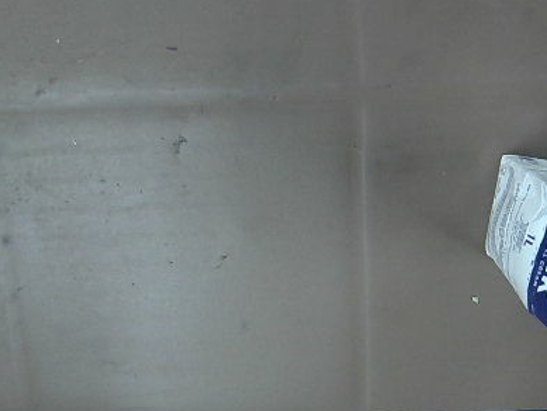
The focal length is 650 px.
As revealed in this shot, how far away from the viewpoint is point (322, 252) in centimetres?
45.2

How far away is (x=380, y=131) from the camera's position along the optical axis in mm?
432

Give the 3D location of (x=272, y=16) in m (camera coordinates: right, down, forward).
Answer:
(-0.001, -0.121, 0.423)

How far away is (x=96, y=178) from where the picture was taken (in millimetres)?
456

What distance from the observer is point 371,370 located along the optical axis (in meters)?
0.467

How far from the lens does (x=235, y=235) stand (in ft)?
1.494

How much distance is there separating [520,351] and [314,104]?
22.9cm

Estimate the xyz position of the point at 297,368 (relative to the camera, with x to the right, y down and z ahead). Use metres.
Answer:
(0.017, 0.117, 0.471)

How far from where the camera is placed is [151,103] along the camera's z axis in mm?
442

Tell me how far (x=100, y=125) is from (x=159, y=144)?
0.040 meters

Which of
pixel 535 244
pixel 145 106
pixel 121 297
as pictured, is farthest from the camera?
pixel 121 297

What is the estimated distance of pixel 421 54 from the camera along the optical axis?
0.419 metres

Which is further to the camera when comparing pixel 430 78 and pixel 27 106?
pixel 27 106

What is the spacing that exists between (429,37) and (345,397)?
260mm

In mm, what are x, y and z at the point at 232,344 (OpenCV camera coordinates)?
(-29, 99, 472)

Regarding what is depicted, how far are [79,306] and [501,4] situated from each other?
1.153ft

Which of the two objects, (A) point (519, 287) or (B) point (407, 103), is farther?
(B) point (407, 103)

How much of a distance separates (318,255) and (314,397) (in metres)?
0.108

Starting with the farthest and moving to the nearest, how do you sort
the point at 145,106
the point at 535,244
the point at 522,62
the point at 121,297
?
the point at 121,297 → the point at 145,106 → the point at 522,62 → the point at 535,244

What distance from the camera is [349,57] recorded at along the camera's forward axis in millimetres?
424

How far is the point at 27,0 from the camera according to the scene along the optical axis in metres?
0.436

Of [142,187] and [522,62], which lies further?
[142,187]

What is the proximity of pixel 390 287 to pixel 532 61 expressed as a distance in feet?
0.588
